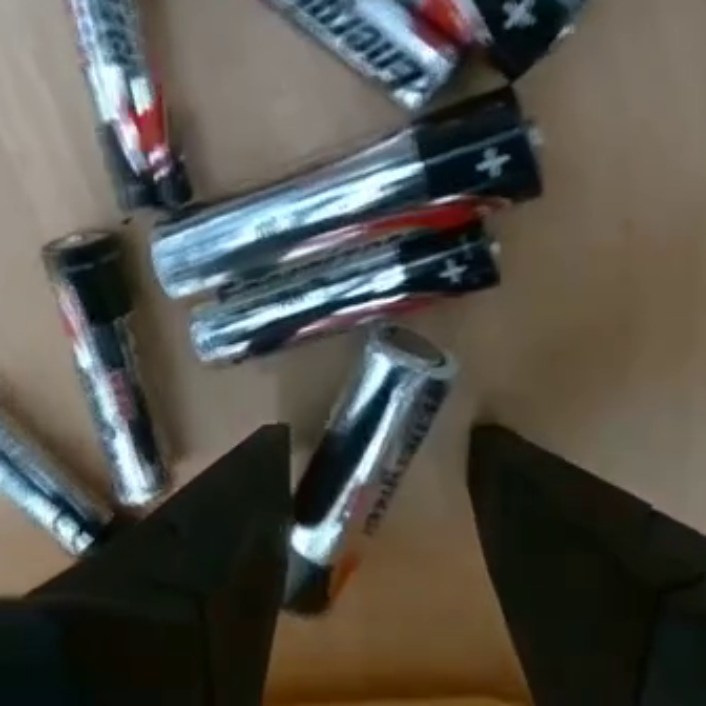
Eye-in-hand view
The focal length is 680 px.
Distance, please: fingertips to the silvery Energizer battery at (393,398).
2.0 cm.

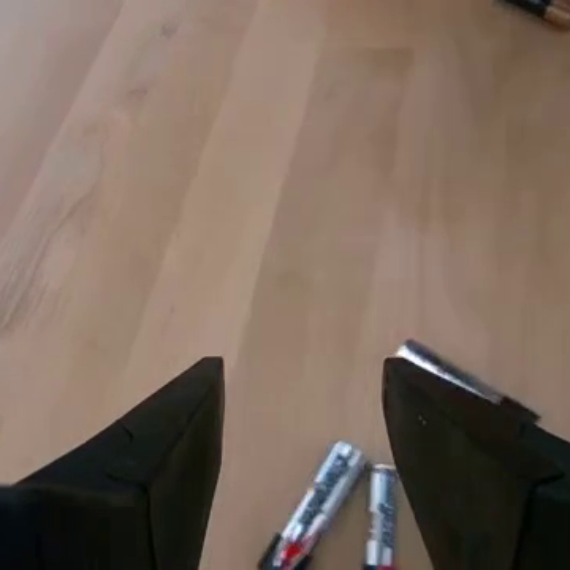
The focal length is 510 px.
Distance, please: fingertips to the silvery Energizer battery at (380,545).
8.7 cm.

